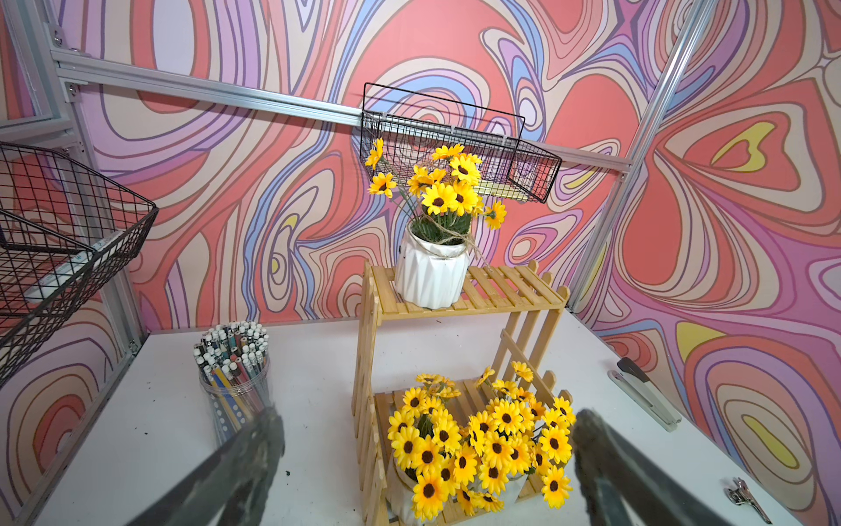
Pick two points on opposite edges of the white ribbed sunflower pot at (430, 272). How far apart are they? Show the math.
Real size ~ 8.4 cm
Opposite edges: (397, 260), (464, 279)
Size in the image = sqrt((464 - 397)**2 + (279 - 260)**2) = 70 px
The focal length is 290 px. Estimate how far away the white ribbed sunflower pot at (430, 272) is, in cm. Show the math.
Distance from the camera = focal length * real size / size in the image = 290 * 8.4 / 70 = 34.8 cm
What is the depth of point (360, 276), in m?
0.750
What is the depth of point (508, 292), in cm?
43.4
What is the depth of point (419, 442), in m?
0.321
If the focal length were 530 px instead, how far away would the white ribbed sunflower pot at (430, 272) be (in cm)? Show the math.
Distance from the camera = focal length * real size / size in the image = 530 * 8.4 / 70 = 63.6 cm
